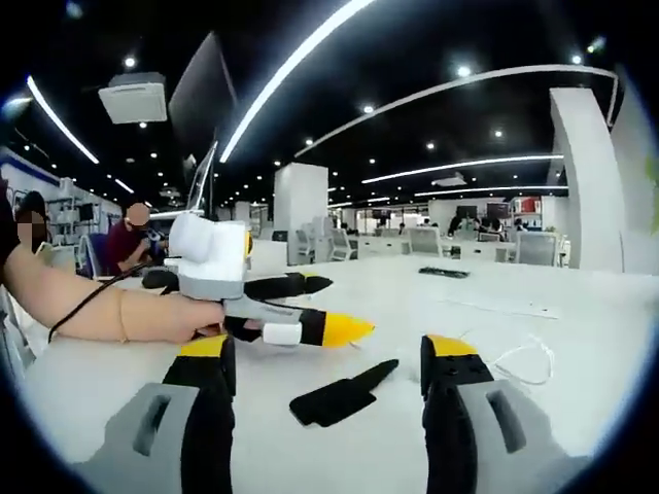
In camera coordinates, point (369, 108) has a depth of 2.81m.
Taking depth into account, point (349, 145) and point (313, 209) are 1.59m apart.
Between point (313, 209) and point (315, 92), the lens is nearest to point (315, 92).
From the camera's viewpoint, the closer of point (352, 89) and point (275, 359) is point (275, 359).
